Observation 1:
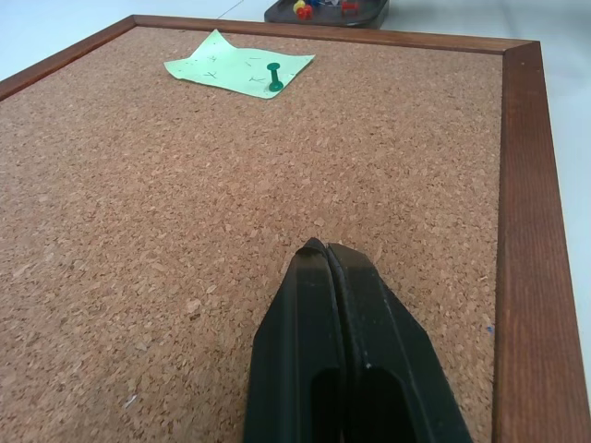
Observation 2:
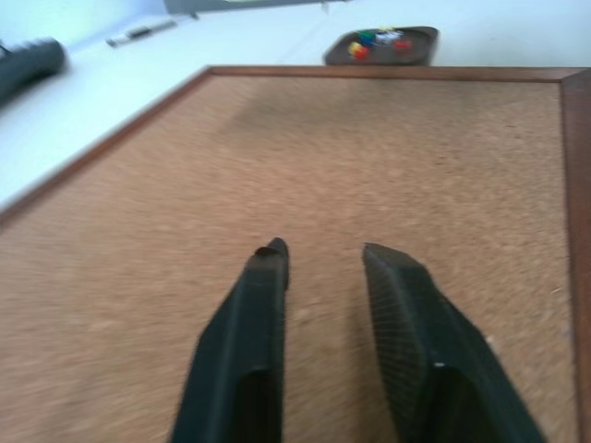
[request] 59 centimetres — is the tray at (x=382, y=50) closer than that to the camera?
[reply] yes
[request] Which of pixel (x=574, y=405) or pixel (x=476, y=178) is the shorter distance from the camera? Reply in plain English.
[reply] Comparing how far pixel (x=574, y=405) and pixel (x=476, y=178) are from the camera, the nearer is pixel (x=574, y=405).
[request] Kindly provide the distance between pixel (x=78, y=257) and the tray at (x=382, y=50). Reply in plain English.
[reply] Measured in 3D, the distance from pixel (x=78, y=257) to the tray at (x=382, y=50) is 27.0 centimetres.
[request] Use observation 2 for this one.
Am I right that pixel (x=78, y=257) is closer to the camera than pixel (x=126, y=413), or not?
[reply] no
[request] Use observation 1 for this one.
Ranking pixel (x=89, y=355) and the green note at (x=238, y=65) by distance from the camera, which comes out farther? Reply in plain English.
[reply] Between pixel (x=89, y=355) and the green note at (x=238, y=65), the more distant from the lens is the green note at (x=238, y=65).
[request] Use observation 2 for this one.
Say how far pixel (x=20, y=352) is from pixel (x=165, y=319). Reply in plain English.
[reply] The 3D distance between pixel (x=20, y=352) and pixel (x=165, y=319) comes to 5.5 centimetres.
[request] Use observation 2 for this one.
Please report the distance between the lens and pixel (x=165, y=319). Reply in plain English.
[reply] Seen from the camera, pixel (x=165, y=319) lies at a depth of 13.2 centimetres.
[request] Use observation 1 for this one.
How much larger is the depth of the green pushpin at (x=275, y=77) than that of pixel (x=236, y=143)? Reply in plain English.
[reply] The range offset of the green pushpin at (x=275, y=77) beyond pixel (x=236, y=143) is 3.1 centimetres.
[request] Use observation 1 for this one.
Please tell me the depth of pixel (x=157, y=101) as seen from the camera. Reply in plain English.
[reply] The distance between the lens and pixel (x=157, y=101) is 18.7 centimetres.
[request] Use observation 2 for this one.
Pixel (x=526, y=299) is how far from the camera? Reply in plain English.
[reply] Pixel (x=526, y=299) is at a depth of 11.5 centimetres.
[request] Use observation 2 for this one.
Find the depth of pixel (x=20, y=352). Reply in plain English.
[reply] From the lens, pixel (x=20, y=352) is about 13.2 centimetres away.
